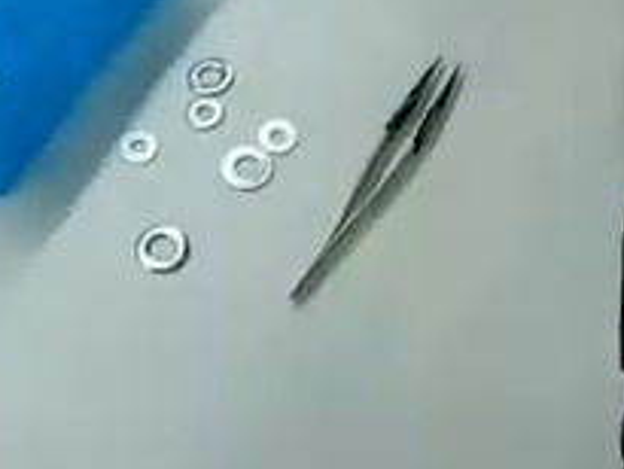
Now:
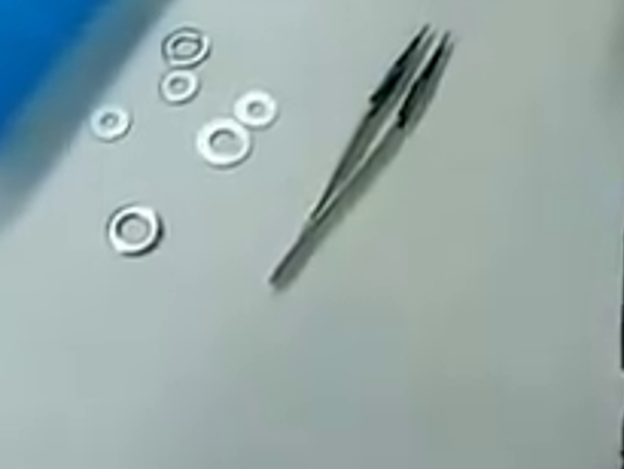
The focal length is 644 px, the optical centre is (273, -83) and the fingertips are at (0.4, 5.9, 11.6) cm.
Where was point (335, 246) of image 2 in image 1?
[352, 266]
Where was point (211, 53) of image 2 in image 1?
[235, 82]
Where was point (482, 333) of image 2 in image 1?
[491, 351]
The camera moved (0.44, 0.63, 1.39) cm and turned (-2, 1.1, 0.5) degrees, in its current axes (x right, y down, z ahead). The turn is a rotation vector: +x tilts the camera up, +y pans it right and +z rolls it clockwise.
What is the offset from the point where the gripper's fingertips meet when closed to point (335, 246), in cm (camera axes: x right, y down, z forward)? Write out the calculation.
Match in image 1: (352, 266)
Lens distortion: too large to triangulate
Estimated depth ≈ 19.3 cm
Right of the camera ≈ 2.1 cm
Down from the camera ≈ 10.9 cm
Offset = (right, down, depth) - fingertips = (2.1, 10.9, 19.3) - (0.4, 5.9, 11.6) = (1.7, 5.0, 7.7) cm
Is that point where the fingertips would close? no
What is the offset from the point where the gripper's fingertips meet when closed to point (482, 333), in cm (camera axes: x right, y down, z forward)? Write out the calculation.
Match in image 1: (491, 351)
Lens distortion: too large to triangulate
Estimated depth ≈ 16.4 cm
Right of the camera ≈ 6.6 cm
Down from the camera ≈ 13.1 cm
Offset = (right, down, depth) - fingertips = (6.6, 13.1, 16.4) - (0.4, 5.9, 11.6) = (6.2, 7.2, 4.8) cm
Is that point where the fingertips would close? no
